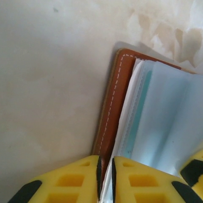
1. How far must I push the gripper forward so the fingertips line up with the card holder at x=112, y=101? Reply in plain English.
In the pointing direction, the distance still to close between the jaws and the card holder at x=112, y=101 is 10mm.
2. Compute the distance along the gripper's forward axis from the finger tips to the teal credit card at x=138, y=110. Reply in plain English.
The along-axis distance from the fingertips to the teal credit card at x=138, y=110 works out to 14mm.
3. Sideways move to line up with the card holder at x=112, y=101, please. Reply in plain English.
Lining my fingers up with the card holder at x=112, y=101 takes a sideways move of 3mm right.
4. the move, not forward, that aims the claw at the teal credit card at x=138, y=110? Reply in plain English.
Along its own axes, the gripper should go toward the teal credit card at x=138, y=110 by 18mm right and 26mm up.
